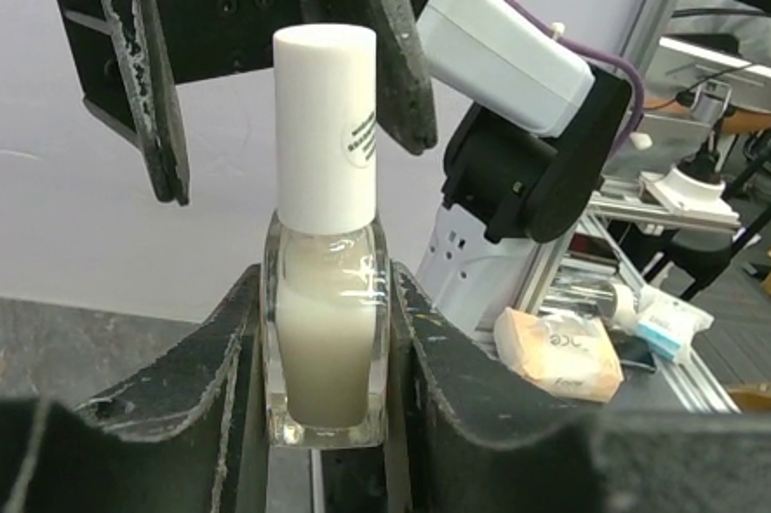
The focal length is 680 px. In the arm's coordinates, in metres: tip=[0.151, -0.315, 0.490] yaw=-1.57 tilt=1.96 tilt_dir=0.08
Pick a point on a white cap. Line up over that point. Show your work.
White cap: pixel (324, 63)
Where the gripper would land: (329, 277)
Error right in the image ≈ -0.010 m
Error up in the image ≈ -0.031 m (as if seen from straight overhead; perspective puts the point's pixel above the landing spot)
Image right, in the arm's axes = (cos(yaw), sin(yaw)) = (cos(-1.57), sin(-1.57)) = (0.001, -1.000)
Image up, in the arm's axes = (-sin(yaw), cos(yaw)) = (1.000, 0.001)
Move = error right × image right + error up × image up = -0.010 × (0.001, -1.000) + (-0.031) × (1.000, 0.001) = (-0.031, 0.010) m
Target = tip + move = (0.151, -0.315) + (-0.031, 0.010) = (0.120, -0.305) m
Length of the move = √((-0.031)² + 0.010²) = 0.033 m
Lined up before the move (within 0.02 m)? 0.033 ≥ 0.02, so no
